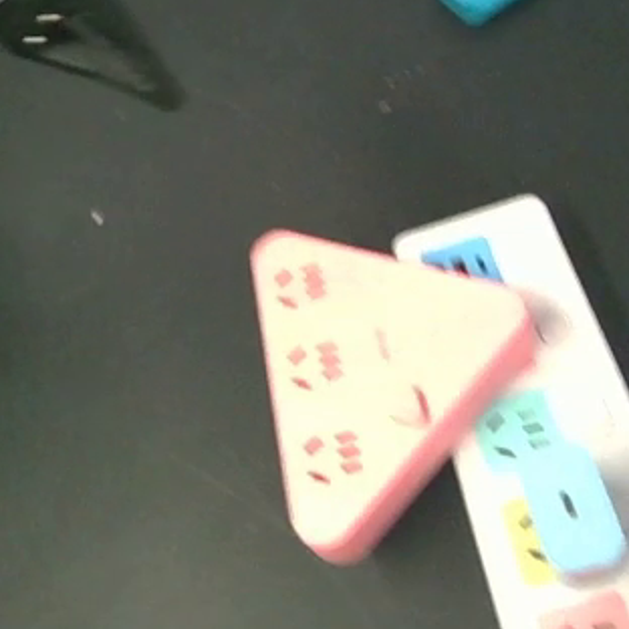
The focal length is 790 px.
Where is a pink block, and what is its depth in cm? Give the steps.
Position in the image: (430, 345)
Endpoints: (273, 403), (529, 365)
Size in pixels = sqrt((529 - 273)**2 + (403 - 365)**2) = 259 px
Real size ~ 11.1 cm
Depth = focal length * real size / size in pixels = 790 * 11.1 / 259 = 33.9 cm
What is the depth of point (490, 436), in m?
0.33
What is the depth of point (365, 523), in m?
0.30
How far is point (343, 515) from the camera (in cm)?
30.5
